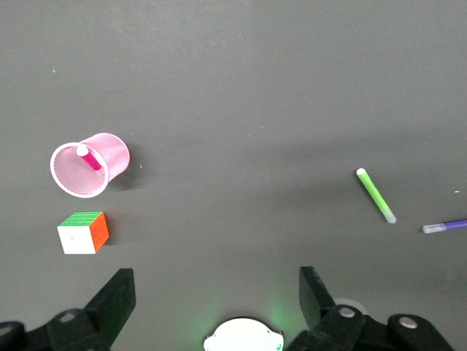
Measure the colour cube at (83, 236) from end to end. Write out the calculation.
Actual span ~ 8.1 cm
Opposite edges: (83, 212), (83, 254)
Span in pixels = 254 - 212 = 42 px
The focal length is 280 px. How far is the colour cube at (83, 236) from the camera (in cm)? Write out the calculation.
Depth = focal length * actual span / span in pixels = 280 * 8.1 / 42 = 54.0 cm
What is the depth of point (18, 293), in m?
0.646
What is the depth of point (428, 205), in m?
0.533
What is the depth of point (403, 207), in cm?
53.6
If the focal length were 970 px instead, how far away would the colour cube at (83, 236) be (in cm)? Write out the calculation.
Depth = focal length * actual span / span in pixels = 970 * 8.1 / 42 = 187.1 cm
